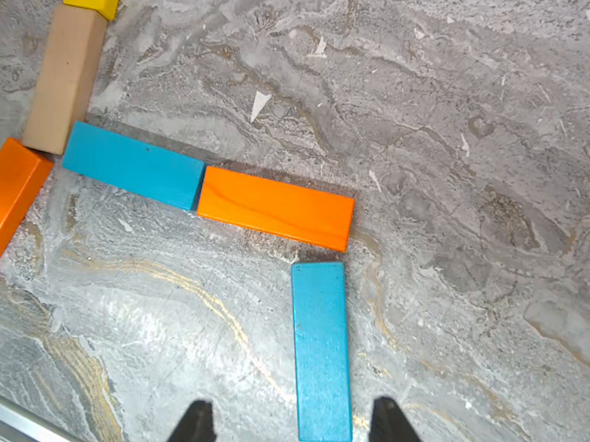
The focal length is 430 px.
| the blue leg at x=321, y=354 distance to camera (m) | 0.245 |
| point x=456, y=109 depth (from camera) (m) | 0.248 |
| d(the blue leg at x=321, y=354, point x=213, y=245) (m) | 0.089 |
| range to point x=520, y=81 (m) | 0.243 |
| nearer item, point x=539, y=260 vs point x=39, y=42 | point x=539, y=260 |
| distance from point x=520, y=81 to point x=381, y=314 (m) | 0.150 |
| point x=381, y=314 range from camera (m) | 0.253 |
